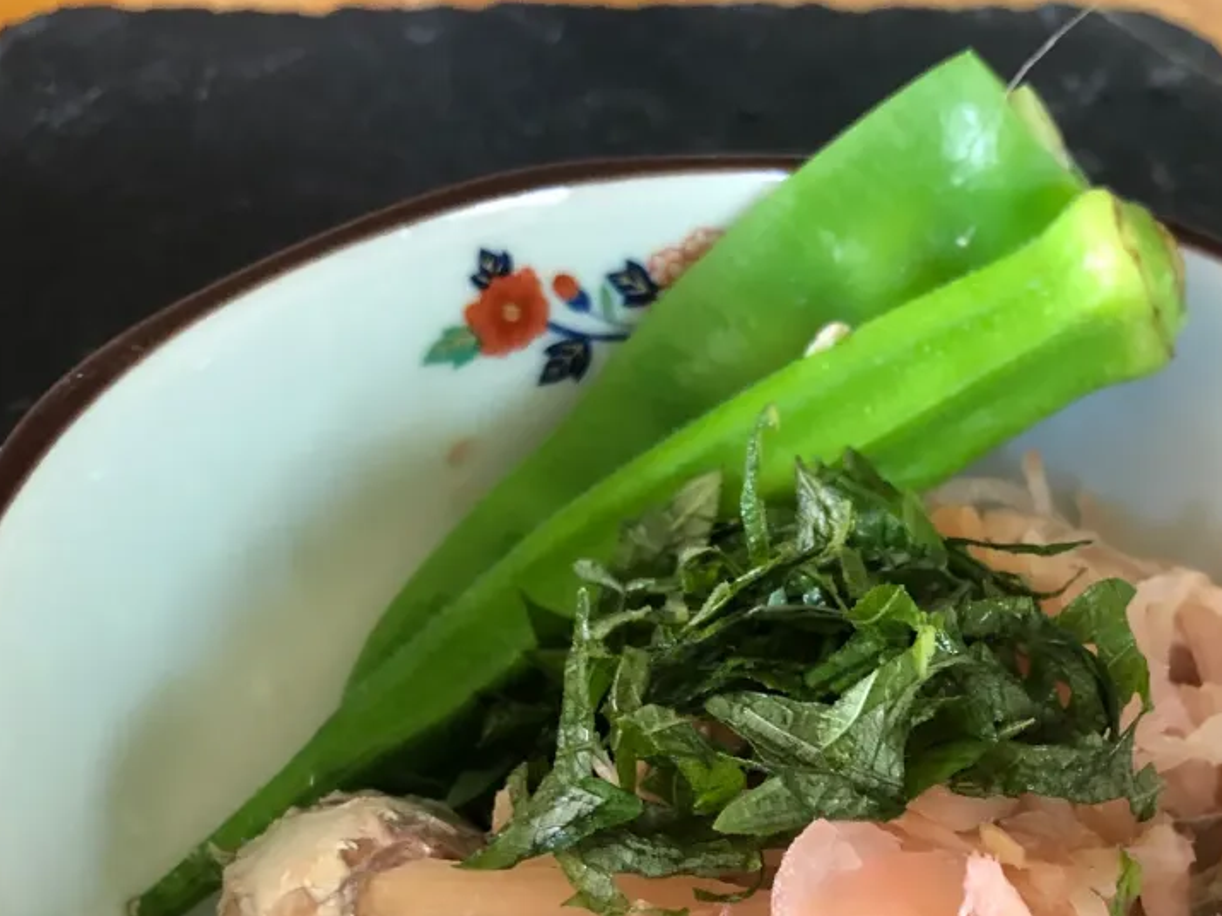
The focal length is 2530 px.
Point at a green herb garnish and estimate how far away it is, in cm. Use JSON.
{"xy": [814, 687], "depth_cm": 17.6}
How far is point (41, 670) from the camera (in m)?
0.18
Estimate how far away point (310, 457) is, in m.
0.21
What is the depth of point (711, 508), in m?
0.20
